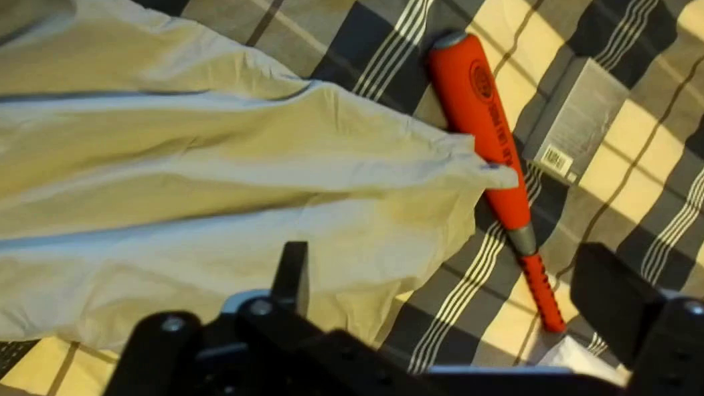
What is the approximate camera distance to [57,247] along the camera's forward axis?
1.739 ft

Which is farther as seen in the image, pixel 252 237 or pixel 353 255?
pixel 353 255

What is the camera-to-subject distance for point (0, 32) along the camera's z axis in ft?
1.610

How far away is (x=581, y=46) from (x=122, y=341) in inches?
29.05

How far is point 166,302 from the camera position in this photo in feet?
1.876

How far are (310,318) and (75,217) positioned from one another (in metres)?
0.324

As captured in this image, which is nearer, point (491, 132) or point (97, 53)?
point (97, 53)

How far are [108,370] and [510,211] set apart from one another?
589 mm

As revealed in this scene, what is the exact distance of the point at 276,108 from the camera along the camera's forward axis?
58.0 centimetres

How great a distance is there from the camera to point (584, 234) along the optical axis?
32.45 inches

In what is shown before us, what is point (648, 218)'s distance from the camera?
2.831 ft

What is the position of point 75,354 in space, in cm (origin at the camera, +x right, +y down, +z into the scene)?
(-33.6, 19.0, 58.9)

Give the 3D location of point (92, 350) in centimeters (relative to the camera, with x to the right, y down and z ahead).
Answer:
(-31.8, 18.8, 59.4)

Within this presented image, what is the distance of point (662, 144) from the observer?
2.720 ft

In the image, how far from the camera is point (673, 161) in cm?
84.8

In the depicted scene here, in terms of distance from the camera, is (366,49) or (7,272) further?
(366,49)

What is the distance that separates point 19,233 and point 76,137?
0.127m

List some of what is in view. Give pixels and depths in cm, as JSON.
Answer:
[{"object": "cover", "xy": [181, 201], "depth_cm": 57.8}, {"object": "orange-red bat", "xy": [482, 101], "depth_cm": 65.4}]
